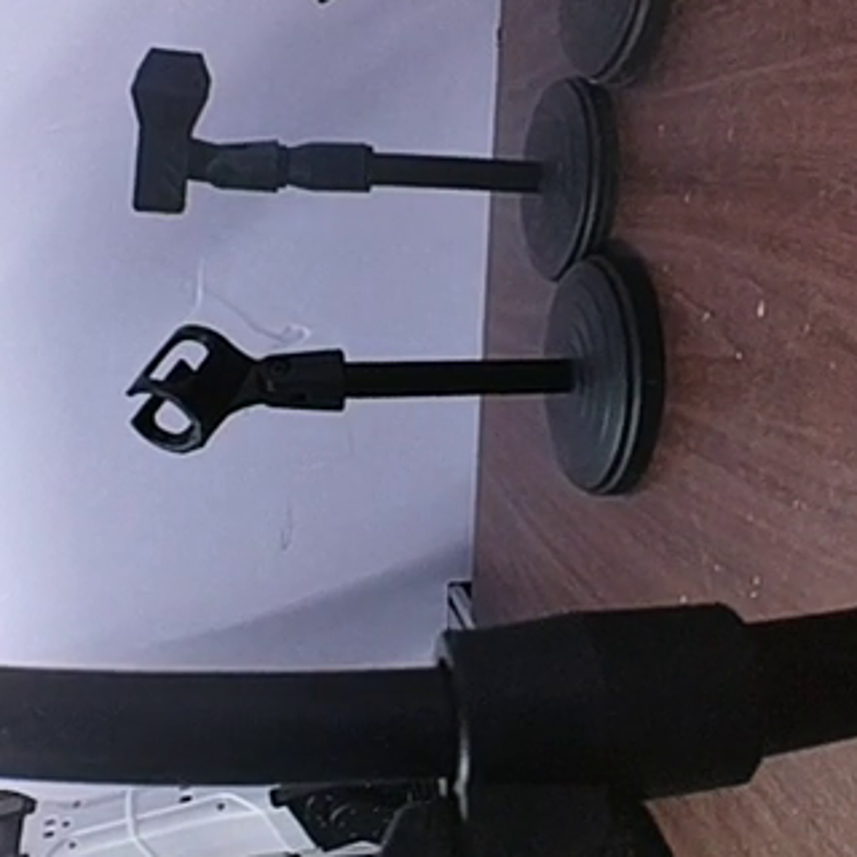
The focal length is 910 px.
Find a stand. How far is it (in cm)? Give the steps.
Pixel: (563, 186)
Opposite edges: (138, 146), (616, 183)
Size in pixels = √((616 − 138)² + (183 − 146)²) = 479 px
Real size ≈ 22.6 cm
Distance from the camera = focal length × real size ÷ size in pixels = 910 × 22.6 ÷ 479 = 42.9 cm
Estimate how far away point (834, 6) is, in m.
0.256
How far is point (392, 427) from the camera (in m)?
0.719
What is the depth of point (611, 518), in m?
0.428
